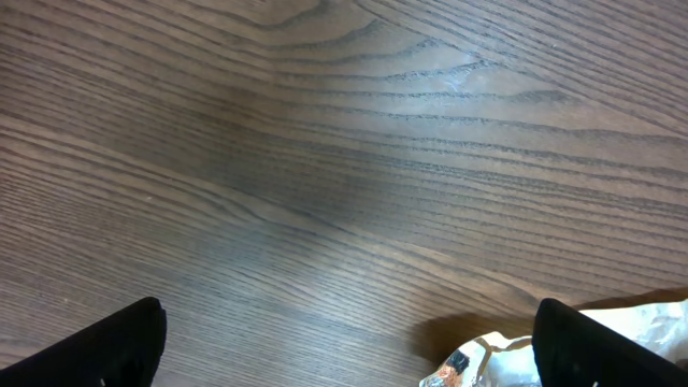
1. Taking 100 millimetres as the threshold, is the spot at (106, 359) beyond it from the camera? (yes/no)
no
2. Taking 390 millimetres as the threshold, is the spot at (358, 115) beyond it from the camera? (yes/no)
no
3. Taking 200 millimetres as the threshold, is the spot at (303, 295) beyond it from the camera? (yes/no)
yes
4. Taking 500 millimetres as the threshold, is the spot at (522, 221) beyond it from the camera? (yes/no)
no
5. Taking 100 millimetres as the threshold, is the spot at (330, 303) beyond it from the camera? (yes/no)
yes
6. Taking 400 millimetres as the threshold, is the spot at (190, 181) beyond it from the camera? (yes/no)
no
